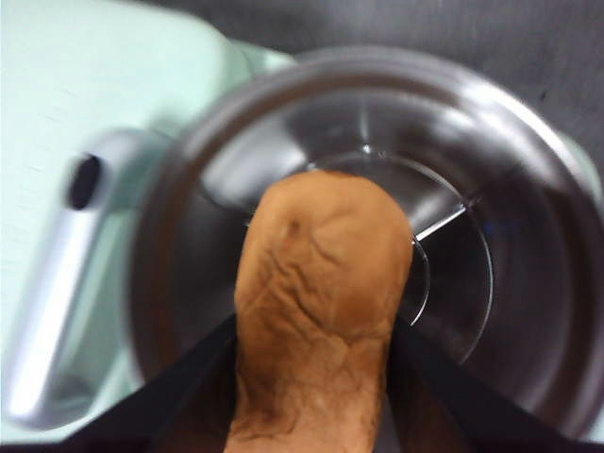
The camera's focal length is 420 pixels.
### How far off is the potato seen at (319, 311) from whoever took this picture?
10.3 cm

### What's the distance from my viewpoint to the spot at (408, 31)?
28.3 cm

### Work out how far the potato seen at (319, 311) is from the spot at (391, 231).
2.7 cm

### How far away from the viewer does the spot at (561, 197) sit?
12.1 cm

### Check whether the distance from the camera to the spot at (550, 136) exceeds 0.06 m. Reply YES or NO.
YES

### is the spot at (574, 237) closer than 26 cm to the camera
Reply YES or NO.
YES

